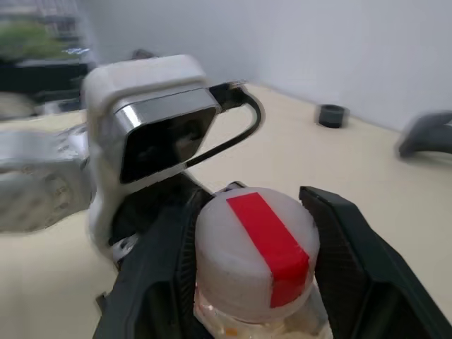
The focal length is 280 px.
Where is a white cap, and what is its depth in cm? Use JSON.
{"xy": [258, 244], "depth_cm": 7.6}
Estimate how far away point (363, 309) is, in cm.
6.3
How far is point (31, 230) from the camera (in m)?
0.190
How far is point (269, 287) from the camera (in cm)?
7.3
